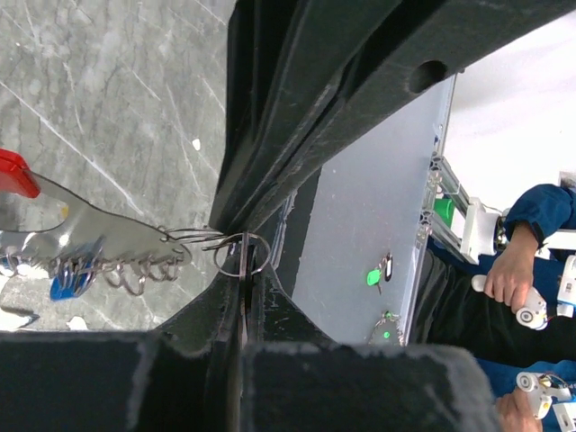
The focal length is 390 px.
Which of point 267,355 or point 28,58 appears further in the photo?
point 28,58

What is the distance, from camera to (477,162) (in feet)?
6.008

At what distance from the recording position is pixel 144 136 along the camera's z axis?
0.302 meters

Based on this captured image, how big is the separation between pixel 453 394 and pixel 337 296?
542 millimetres

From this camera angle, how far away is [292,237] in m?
0.462

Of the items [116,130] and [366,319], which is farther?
[366,319]

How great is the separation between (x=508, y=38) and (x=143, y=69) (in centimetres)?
27.6

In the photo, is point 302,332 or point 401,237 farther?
point 401,237

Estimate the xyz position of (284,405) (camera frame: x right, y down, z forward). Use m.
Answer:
(0.000, 0.015, 0.030)

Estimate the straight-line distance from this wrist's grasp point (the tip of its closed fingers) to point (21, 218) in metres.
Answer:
0.181

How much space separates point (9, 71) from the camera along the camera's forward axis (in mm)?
226

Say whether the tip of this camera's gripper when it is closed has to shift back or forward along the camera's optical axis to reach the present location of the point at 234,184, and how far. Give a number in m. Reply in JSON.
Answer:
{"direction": "back", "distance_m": 0.027}

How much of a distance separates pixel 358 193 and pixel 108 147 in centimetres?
38.9

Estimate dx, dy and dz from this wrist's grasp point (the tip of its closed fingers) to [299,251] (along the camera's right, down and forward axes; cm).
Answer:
(2.7, 2.5, 32.7)

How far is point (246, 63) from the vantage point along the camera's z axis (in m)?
0.134

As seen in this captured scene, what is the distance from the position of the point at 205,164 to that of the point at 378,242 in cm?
38.9

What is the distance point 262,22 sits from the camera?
0.373ft

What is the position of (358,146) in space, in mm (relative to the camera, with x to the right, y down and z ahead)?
(102, -101, 573)

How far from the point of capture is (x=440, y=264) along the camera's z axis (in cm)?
110.0

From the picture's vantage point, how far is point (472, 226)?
102.8 cm

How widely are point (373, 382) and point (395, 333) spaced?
761 mm

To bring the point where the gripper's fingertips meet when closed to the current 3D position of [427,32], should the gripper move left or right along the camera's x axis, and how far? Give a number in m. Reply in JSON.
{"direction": "right", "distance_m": 0.044}

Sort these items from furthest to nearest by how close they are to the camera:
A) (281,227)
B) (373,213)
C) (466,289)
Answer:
(466,289) > (373,213) > (281,227)

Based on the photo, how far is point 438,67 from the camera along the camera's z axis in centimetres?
9.3

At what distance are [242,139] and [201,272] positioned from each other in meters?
0.254

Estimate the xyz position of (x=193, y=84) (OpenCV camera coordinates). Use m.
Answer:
(-0.082, -0.115, 0.335)

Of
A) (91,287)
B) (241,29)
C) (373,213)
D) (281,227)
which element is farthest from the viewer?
(373,213)
